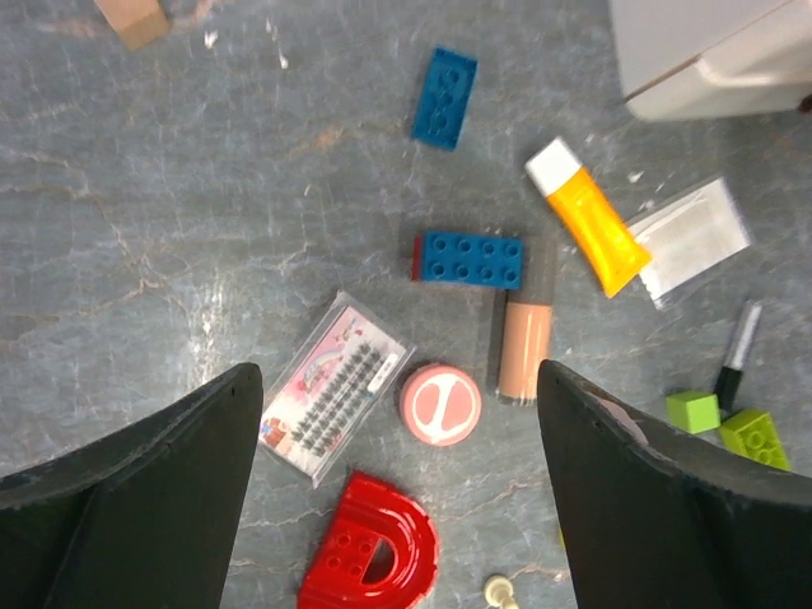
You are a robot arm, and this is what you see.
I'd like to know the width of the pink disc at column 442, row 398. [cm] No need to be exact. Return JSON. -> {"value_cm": 6}
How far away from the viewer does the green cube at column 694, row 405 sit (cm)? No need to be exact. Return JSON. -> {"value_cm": 40}
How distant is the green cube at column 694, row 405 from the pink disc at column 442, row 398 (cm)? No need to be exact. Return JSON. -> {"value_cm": 19}
